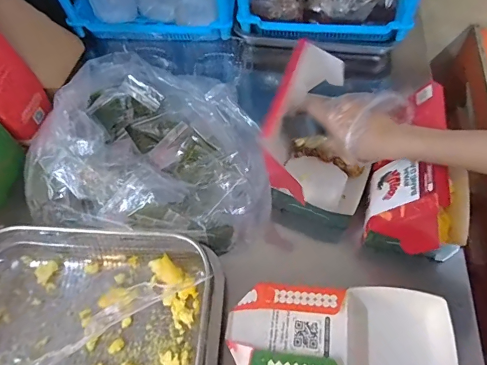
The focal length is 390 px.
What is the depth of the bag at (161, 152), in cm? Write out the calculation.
Endpoints: (24, 169), (265, 169)
True span ≈ 33.9 cm
Span in the image = 265 − 24 = 241 px
Depth = focal length × true span ÷ span in the image = 390 × 33.9 ÷ 241 = 54.9 cm
